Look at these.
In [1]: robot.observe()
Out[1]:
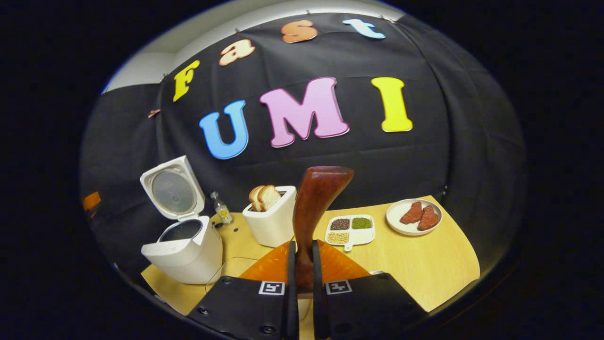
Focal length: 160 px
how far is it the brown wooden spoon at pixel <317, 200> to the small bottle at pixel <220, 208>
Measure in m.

I'd say 0.697 meters.

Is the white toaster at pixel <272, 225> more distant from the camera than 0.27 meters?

Yes

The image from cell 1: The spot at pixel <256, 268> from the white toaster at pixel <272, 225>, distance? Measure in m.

Approximately 0.366 meters.

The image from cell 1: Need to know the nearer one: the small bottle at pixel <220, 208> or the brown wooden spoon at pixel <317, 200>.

the brown wooden spoon

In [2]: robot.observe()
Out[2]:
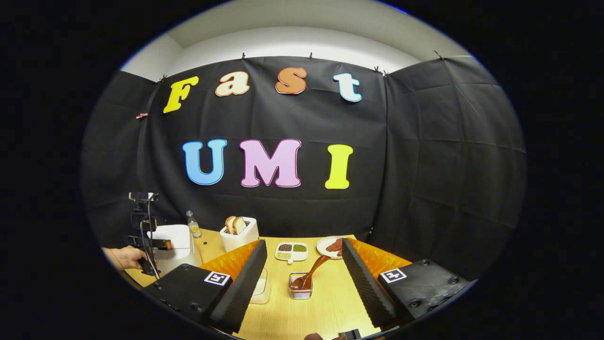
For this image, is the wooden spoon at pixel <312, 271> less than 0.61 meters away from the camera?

Yes

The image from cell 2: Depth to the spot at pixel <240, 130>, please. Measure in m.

Roughly 0.831 meters from the viewpoint.

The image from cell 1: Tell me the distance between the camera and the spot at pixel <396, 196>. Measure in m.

It's roughly 0.656 meters from the lens.

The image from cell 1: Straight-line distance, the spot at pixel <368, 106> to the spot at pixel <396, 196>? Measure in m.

Straight line: 0.502 meters.

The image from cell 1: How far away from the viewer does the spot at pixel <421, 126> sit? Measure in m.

It's about 0.527 meters away.

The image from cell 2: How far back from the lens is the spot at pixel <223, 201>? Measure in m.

It's about 0.859 meters away.

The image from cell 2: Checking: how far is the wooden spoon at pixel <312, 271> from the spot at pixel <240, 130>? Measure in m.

~0.886 meters

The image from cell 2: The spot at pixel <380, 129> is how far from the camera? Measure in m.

About 0.955 meters.

